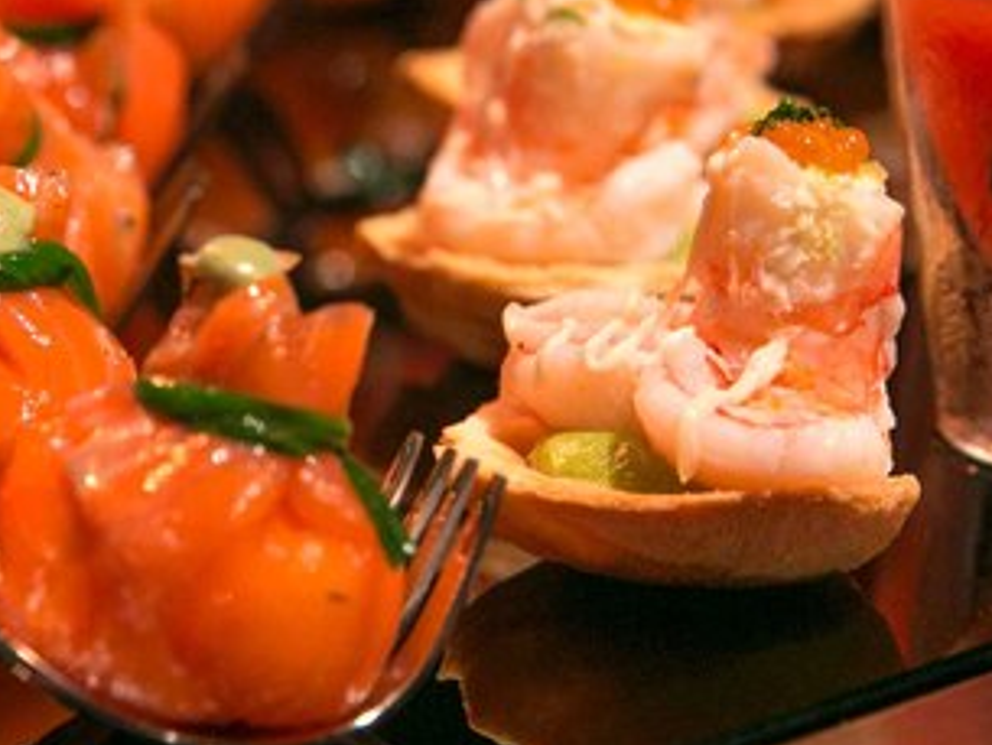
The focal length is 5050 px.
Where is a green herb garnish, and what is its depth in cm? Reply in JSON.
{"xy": [278, 440], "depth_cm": 43.7}
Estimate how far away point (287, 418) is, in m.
0.44
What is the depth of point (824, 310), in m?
0.48
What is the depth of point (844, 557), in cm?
47.9
